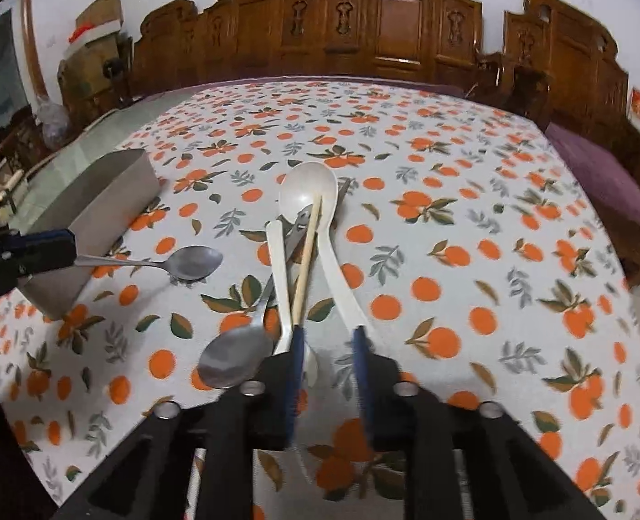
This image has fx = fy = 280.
| farthest of the point at (x=307, y=410) and the point at (x=126, y=67) | the point at (x=126, y=67) |
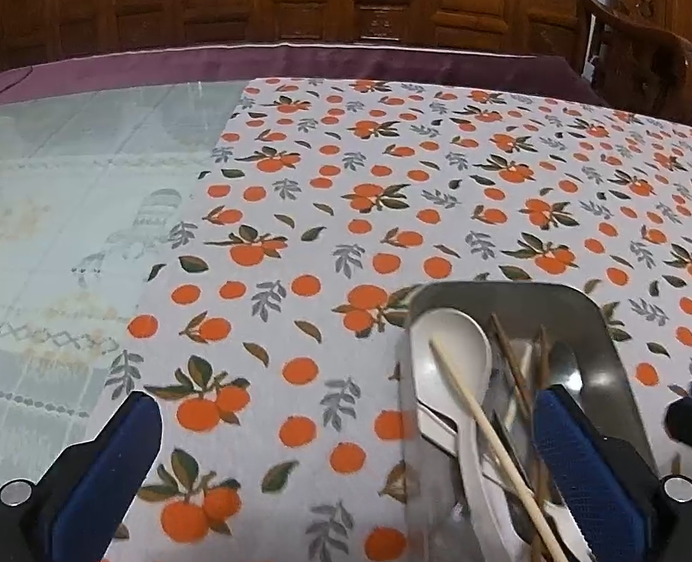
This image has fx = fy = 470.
| farthest of the point at (x=503, y=519) and the point at (x=99, y=202) | the point at (x=99, y=202) |
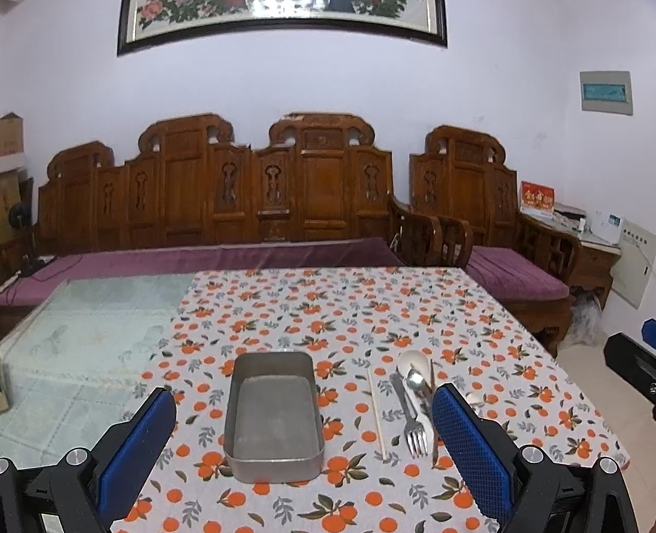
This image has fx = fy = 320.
| farthest of the point at (x=502, y=336) and the point at (x=233, y=59) | the point at (x=233, y=59) |
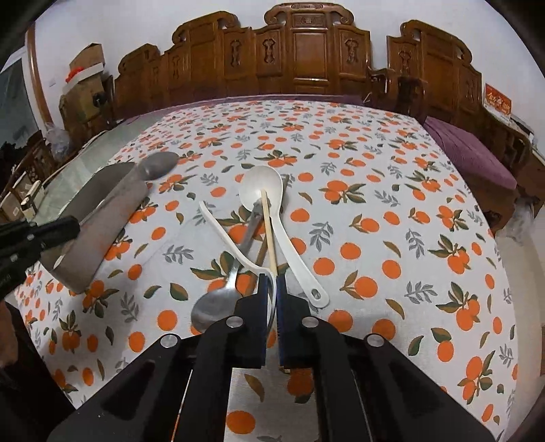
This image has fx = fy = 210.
| farthest of the point at (x=387, y=134) and the point at (x=193, y=87) | the point at (x=193, y=87) |
